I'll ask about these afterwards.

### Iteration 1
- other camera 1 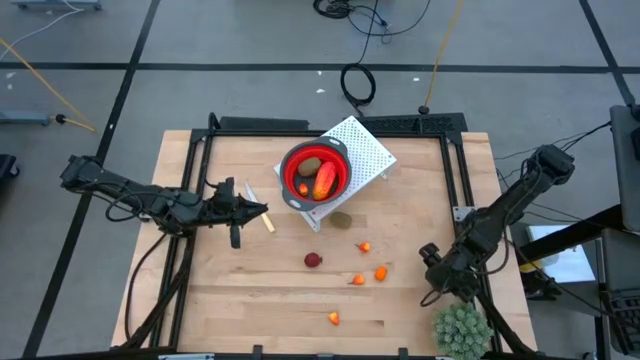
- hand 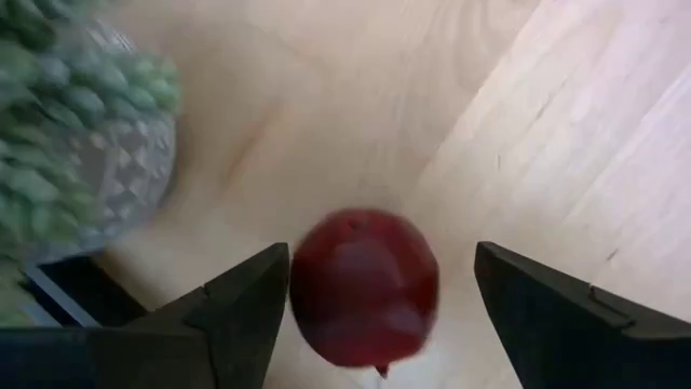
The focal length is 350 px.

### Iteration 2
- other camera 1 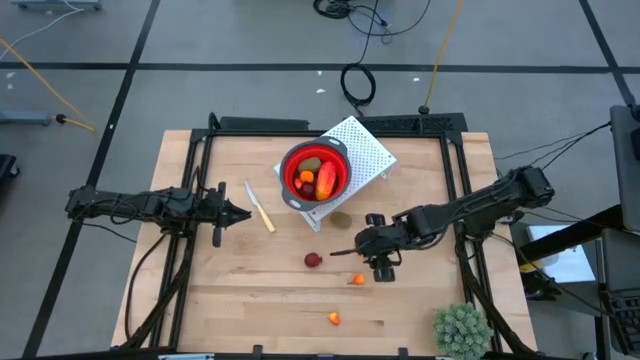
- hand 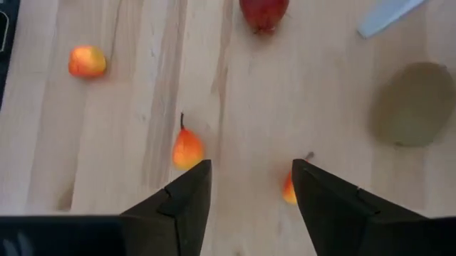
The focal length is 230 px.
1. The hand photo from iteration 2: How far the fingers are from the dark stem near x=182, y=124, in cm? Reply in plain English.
The dark stem near x=182, y=124 is 13 centimetres away.
